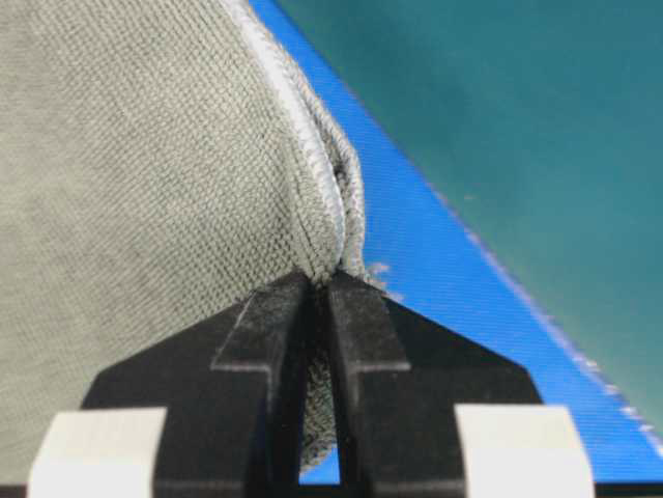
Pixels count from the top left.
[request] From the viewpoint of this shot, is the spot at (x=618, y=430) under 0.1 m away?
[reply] no
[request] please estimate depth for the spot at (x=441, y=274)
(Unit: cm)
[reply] 26.9 cm
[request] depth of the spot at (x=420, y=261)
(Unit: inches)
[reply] 10.6 in
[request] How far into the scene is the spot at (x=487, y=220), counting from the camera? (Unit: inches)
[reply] 10.8 in
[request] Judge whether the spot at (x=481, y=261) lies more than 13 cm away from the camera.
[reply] yes
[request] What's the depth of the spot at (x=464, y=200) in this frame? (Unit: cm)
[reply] 27.5 cm
